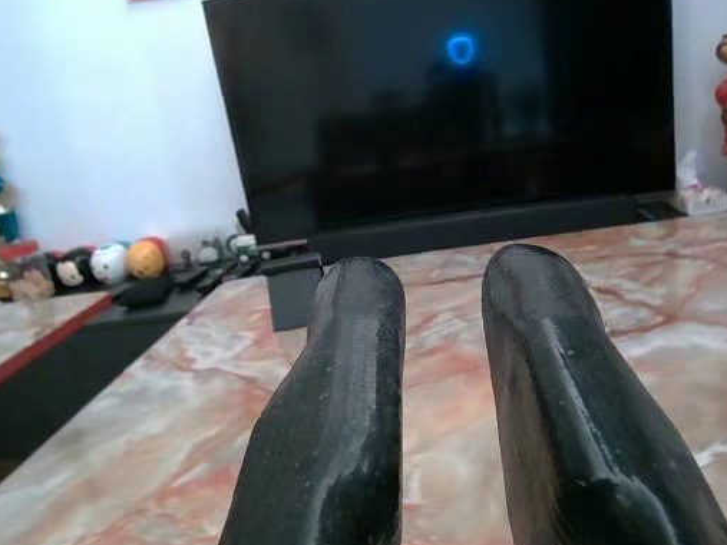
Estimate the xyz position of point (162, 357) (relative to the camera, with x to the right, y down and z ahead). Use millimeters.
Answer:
(-229, 97, 683)

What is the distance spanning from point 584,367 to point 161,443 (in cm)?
49.2

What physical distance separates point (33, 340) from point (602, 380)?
0.932m

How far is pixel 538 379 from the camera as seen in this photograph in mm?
67

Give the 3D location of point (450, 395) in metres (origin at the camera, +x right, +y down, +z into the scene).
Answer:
(0.072, 0.101, 0.476)

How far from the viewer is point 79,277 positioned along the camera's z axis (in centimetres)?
167.9

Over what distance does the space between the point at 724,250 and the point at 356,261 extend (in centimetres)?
69.6

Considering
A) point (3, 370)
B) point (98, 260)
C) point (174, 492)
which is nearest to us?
point (174, 492)

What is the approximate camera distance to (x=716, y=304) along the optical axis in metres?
0.527

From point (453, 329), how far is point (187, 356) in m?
0.303

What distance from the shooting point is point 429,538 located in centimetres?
33.2

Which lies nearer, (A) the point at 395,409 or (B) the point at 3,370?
(A) the point at 395,409

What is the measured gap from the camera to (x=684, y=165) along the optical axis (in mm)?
1351

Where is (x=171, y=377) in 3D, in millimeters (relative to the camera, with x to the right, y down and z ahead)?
(-201, 110, 624)

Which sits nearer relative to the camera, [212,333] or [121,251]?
[212,333]

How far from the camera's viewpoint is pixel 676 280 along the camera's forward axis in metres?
0.599

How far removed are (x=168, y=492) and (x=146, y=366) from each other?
0.266 meters

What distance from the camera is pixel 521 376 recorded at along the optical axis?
0.242ft

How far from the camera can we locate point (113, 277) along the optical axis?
5.435 ft

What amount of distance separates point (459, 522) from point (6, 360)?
2.264 feet

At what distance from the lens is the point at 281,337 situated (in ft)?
2.203

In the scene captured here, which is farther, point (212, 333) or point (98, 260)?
point (98, 260)

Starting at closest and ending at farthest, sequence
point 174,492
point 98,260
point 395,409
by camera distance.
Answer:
point 395,409 → point 174,492 → point 98,260
